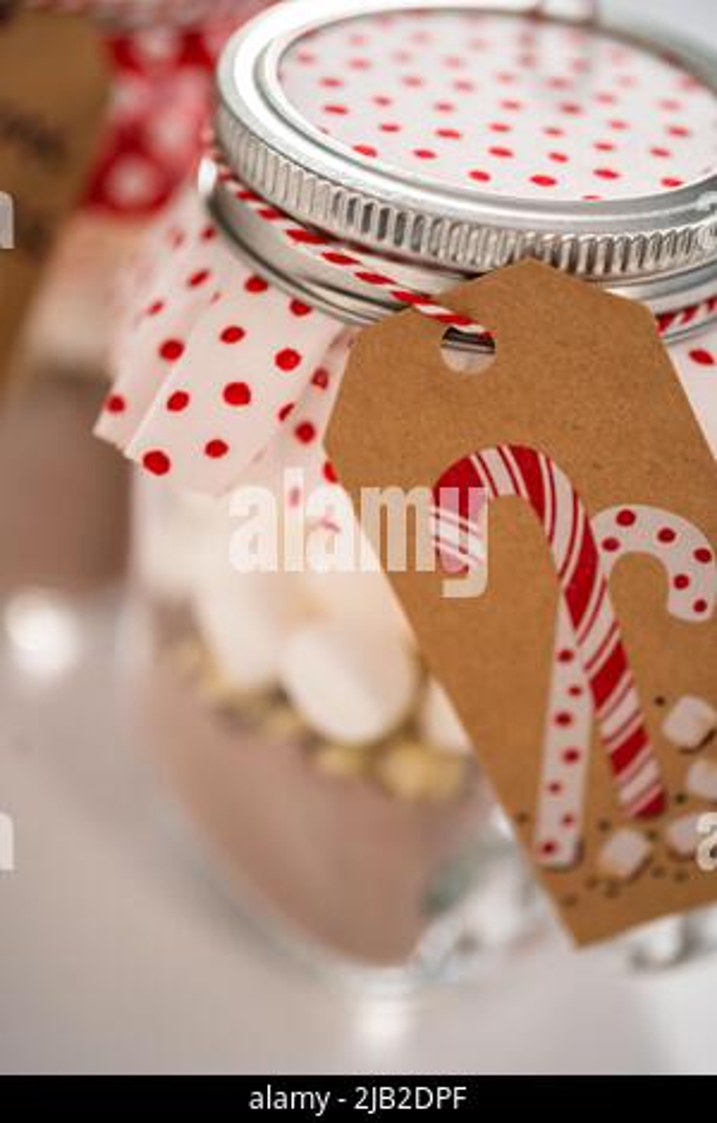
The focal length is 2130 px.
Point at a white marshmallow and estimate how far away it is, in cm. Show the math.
Position in the image: (350, 679)
Edges: (285, 648), (407, 710)
Size in pixels = √((407 − 285)² + (710 − 648)²) = 137 px
Actual size ≈ 2.0 cm
Distance = focal length × actual size / size in pixels = 2130 × 2.0 / 137 = 31.1 cm
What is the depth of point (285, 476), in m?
0.28
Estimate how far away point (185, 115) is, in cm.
35.8
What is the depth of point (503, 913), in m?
0.34
